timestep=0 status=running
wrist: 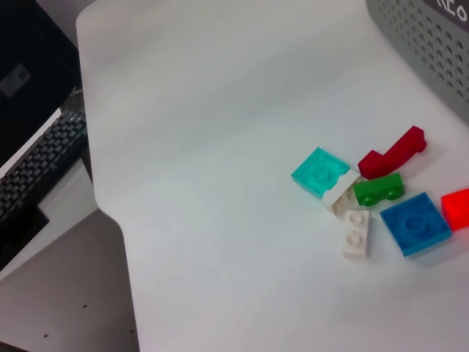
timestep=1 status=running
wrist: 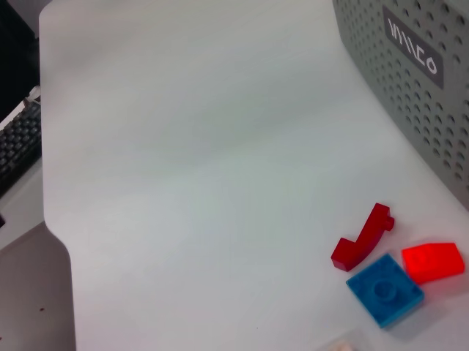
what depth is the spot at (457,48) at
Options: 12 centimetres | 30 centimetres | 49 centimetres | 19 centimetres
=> 19 centimetres
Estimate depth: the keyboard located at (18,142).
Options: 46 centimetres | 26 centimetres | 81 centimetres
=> 81 centimetres
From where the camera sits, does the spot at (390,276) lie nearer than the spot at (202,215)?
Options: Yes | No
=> Yes
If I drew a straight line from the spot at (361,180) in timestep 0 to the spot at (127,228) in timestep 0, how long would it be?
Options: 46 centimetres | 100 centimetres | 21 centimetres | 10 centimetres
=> 21 centimetres
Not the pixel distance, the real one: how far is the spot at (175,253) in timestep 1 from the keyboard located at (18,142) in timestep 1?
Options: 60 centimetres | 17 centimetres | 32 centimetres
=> 60 centimetres
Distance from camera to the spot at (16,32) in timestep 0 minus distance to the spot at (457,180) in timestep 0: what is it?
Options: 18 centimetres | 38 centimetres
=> 38 centimetres
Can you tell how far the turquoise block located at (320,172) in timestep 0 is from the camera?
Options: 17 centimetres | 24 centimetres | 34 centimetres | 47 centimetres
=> 34 centimetres
